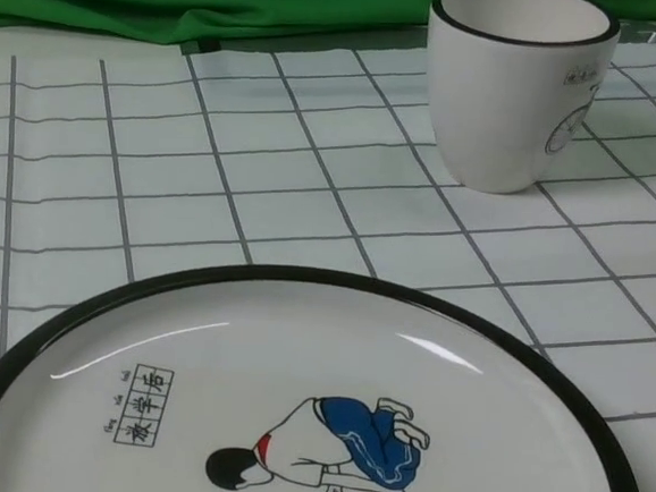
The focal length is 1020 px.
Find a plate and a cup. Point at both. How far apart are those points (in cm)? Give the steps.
Plate: at (269, 455), depth ~ 31.4 cm
Cup: at (521, 126), depth ~ 43.5 cm
Offset across the image ~ 16.6 cm
Depth offset = 43.5 - 31.4 = 12.1 cm
Total distance = sqrt(offset across the image**2 + depth offset**2) = sqrt(16.6**2 + 12.1**2) = 20.5 cm
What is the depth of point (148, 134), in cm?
50.5
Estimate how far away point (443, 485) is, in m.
0.31
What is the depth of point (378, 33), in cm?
62.6
